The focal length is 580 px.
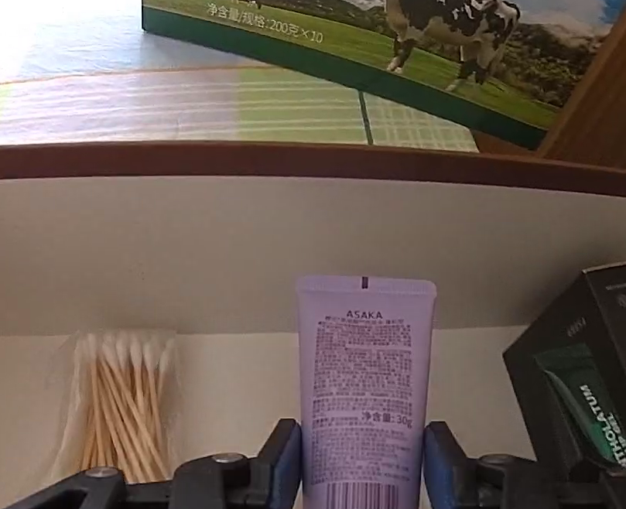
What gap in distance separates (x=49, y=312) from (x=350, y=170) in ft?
0.447

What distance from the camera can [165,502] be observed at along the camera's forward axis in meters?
0.093

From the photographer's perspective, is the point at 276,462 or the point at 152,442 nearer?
the point at 276,462

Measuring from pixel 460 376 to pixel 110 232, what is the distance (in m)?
0.166

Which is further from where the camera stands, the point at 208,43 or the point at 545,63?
the point at 208,43

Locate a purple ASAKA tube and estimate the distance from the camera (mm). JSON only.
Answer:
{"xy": [366, 421], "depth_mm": 136}

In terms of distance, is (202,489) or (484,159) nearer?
(202,489)

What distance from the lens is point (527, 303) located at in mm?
250

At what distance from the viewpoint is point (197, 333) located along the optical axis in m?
0.245

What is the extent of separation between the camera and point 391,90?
348mm

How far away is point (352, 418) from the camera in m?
0.137

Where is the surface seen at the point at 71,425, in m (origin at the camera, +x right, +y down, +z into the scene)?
(-0.092, 0.062, 0.198)

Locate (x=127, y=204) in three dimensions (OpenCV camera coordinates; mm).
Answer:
(-56, -15, 167)

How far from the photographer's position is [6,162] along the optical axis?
14.9cm

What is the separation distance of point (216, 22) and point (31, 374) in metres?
0.236

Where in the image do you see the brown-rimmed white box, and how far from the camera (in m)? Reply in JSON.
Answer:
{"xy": [299, 162], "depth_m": 0.163}

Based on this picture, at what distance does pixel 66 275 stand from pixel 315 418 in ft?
0.362

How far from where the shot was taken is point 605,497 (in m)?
0.082

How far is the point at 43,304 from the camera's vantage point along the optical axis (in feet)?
0.687

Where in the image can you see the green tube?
(590, 421)
